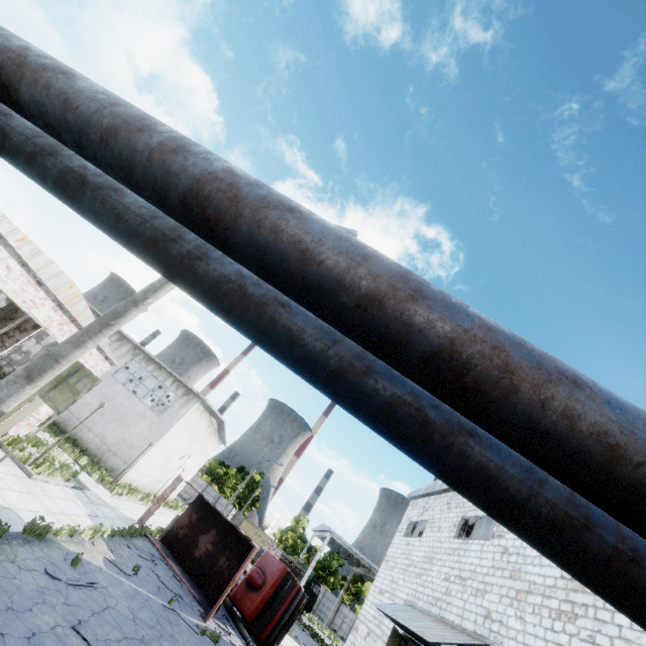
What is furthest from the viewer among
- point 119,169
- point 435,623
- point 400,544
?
point 400,544

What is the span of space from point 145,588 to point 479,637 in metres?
11.4

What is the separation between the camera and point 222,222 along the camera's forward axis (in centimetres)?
209

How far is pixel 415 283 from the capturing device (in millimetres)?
1874

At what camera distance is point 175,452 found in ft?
93.9

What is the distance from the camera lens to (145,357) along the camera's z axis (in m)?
27.8

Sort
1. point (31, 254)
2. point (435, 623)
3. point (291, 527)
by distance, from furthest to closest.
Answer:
point (291, 527) > point (435, 623) > point (31, 254)

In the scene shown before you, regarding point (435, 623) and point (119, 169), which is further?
point (435, 623)

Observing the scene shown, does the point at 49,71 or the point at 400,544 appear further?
the point at 400,544

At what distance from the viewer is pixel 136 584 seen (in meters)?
11.5

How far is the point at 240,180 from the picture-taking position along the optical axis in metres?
2.13

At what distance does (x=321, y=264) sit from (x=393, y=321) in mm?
534

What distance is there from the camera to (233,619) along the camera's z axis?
16.2 meters

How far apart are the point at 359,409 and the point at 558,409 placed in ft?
4.62

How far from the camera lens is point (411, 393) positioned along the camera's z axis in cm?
263

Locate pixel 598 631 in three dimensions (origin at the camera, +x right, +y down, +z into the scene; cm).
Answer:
(606, 679, 712)

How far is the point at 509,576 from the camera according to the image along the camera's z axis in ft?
33.9

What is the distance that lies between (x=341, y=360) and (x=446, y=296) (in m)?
1.11

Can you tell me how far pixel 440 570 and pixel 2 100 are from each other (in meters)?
18.7

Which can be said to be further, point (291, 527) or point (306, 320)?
point (291, 527)

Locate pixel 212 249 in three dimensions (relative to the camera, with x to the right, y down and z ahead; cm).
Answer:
(-108, -71, 314)

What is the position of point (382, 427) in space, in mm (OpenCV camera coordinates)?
(484, 857, 2648)

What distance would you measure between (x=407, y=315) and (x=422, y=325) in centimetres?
10
